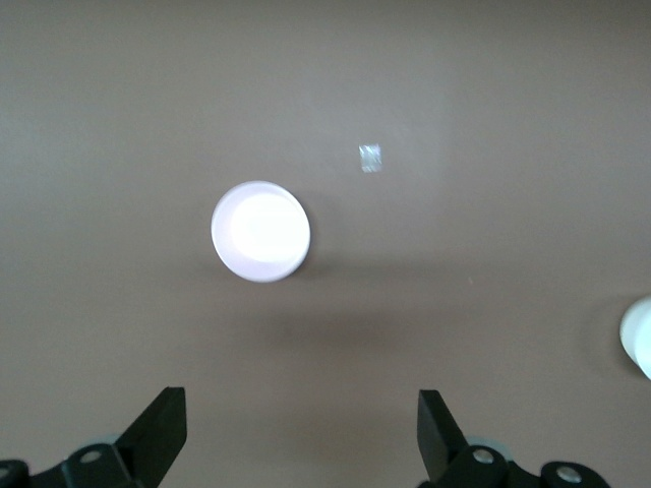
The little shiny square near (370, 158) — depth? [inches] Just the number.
19.8
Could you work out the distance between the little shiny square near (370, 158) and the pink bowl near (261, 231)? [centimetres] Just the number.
17.0
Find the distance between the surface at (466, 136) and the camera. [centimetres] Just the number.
49.3
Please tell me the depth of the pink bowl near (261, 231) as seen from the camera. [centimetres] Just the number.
52.0
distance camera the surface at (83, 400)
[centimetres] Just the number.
57.0
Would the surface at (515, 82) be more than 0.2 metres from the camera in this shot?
Yes.
